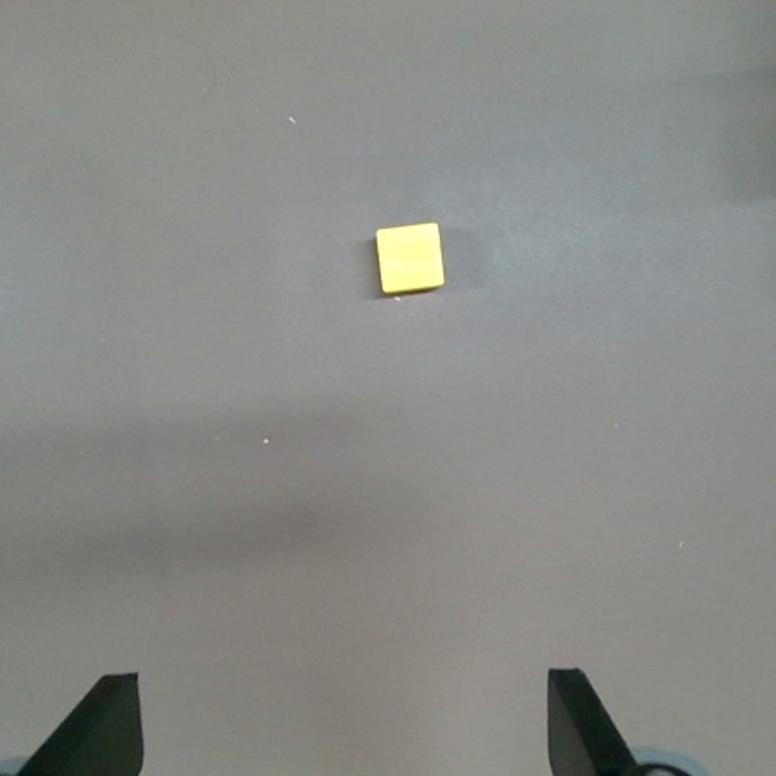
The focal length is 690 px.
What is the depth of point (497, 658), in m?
0.657
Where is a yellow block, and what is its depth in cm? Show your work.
Position in the image: (408, 251)
Opposite edges: (407, 225), (414, 291)
Apparent size = √((414 - 407)² + (291 - 225)²) = 66 px
Real size ≈ 5.2 cm
Depth = focal length × real size / apparent size = 690 × 5.2 / 66 = 54.4 cm
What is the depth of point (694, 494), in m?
0.625
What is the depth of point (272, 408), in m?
0.619
